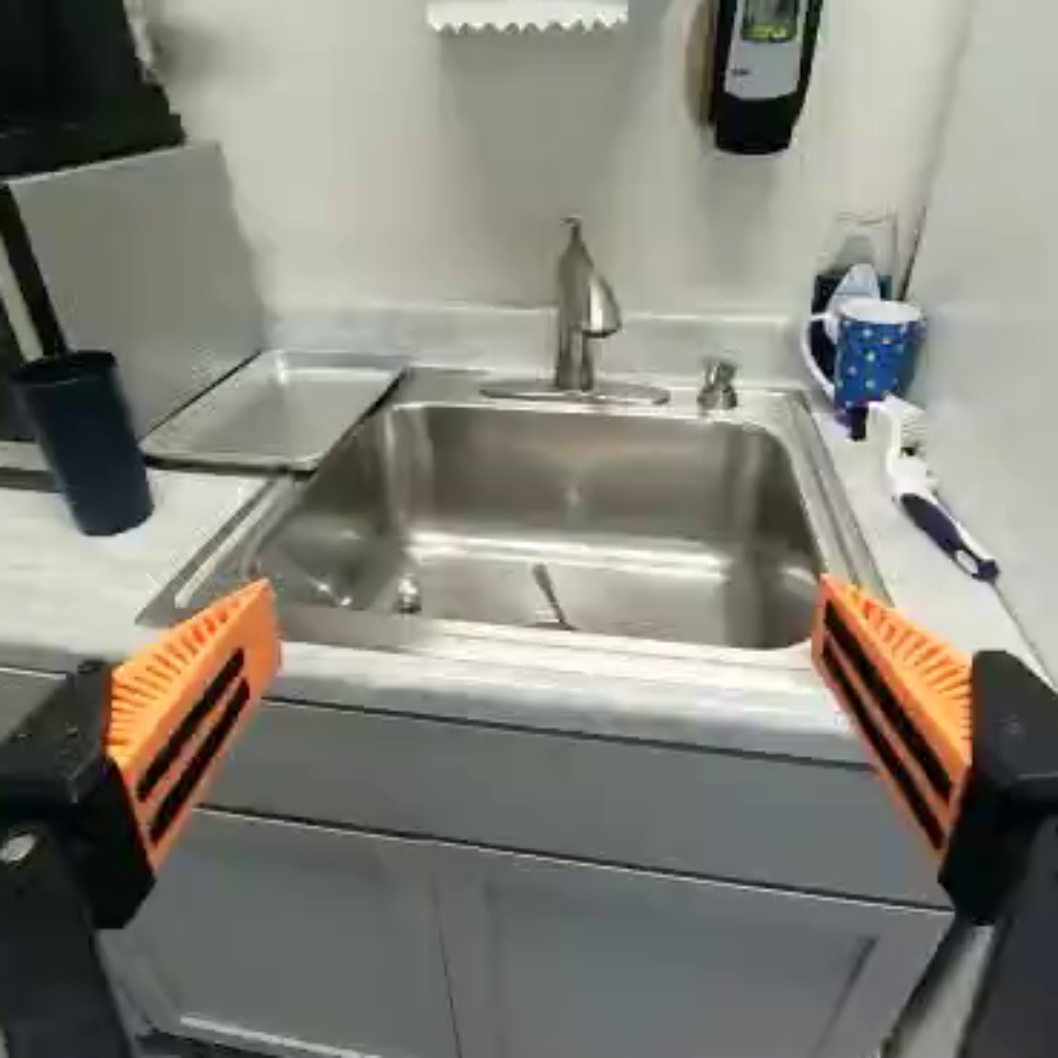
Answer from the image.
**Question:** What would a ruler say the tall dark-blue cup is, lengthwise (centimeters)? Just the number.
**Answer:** 18.3

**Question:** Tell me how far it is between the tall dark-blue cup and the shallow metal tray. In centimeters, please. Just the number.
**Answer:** 28.4

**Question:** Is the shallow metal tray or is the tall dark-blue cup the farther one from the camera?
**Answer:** shallow metal tray

